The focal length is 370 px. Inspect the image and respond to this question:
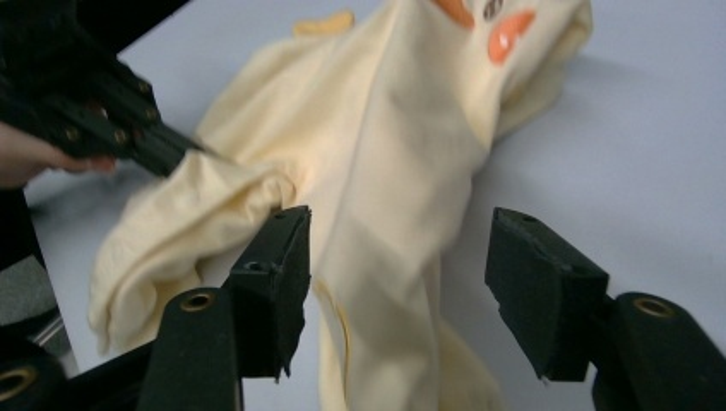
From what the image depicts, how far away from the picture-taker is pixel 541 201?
7.65 inches

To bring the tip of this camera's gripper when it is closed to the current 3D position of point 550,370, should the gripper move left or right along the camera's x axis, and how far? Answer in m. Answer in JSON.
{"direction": "right", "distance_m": 0.029}

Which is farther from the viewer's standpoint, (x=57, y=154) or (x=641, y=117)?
(x=57, y=154)

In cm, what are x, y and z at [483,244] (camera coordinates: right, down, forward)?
(6.3, 2.0, 19.2)

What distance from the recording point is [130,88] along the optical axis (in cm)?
23.6

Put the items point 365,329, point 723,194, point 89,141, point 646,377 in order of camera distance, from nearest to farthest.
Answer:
1. point 646,377
2. point 365,329
3. point 723,194
4. point 89,141

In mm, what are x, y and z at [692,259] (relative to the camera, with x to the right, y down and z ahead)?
(141, 23, 158)

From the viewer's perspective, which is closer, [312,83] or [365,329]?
[365,329]

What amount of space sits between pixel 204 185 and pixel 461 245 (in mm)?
147

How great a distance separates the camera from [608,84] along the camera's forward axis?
0.726 ft

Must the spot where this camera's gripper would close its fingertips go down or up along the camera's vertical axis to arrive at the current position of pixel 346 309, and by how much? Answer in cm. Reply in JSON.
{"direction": "down", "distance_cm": 3.3}

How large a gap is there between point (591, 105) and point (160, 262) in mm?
257

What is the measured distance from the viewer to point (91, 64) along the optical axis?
230mm

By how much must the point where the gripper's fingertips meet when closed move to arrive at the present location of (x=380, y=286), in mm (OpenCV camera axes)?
(-1, 26, 35)

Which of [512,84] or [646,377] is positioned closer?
[646,377]

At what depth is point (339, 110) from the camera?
22.9 cm

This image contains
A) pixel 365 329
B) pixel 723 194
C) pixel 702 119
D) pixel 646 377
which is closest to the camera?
pixel 646 377

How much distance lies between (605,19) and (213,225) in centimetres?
28.7

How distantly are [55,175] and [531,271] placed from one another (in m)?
0.47

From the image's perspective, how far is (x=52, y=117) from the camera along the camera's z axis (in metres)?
0.21

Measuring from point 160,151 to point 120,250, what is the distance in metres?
0.06

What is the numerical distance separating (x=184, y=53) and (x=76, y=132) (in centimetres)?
27.0

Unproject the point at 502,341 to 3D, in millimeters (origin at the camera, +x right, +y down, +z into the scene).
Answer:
(62, 60, 164)

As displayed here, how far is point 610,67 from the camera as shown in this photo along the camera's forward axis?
0.747 ft

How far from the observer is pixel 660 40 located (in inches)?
8.93

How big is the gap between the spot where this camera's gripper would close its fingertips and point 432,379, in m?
0.07

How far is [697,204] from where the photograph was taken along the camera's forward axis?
169mm
